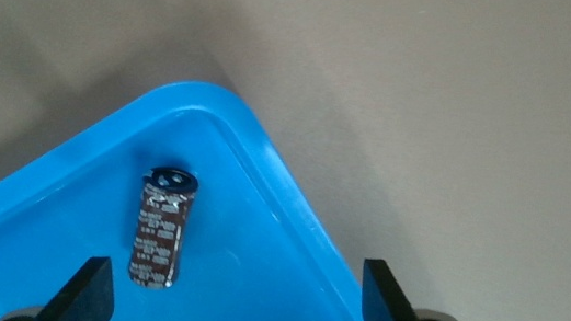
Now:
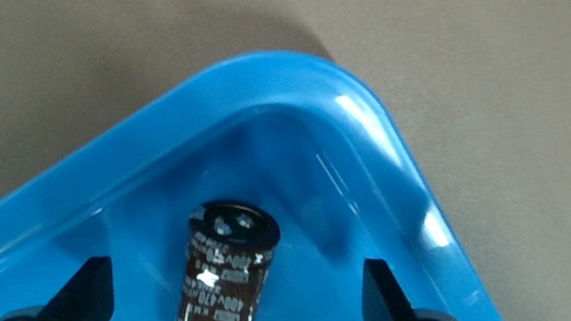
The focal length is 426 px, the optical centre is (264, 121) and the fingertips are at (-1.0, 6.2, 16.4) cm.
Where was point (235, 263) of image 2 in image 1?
[170, 201]
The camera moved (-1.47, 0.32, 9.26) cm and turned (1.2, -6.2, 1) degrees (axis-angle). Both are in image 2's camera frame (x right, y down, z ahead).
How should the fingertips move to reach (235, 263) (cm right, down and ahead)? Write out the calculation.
In image 1: (170, 201)
Lens distortion: small
Without the rotation = (170, 201) rotated by (-1.2, 6.2, -1) degrees = (219, 210)
Parallax in y = 210 - 263 = -53 px
Pixels from centre = 210 - 121 = 89 px
Depth = (focal length * move down - pixels from centre * move ahead) / parallax = (426 * 0.32 - 89 * 9.26) / (-53) = (136.32 - 824.14) / (-53) = -687.82 / (-53) = 13.0 cm
Right of the camera = (x - centre x) * depth / focal length = (235 - 264) * 13.0 / 426 = -0.9 cm
Down from the camera = (y - centre y) * depth / focal length = (263 - 121) * 13.0 / 426 = 4.3 cm
From the fingertips = (right, down, depth) - fingertips = (-0.9, 4.3, 13.0) - (-1.0, 6.2, 16.4) = (0.1, -1.9, -3.4) cm
Between the fingers? no
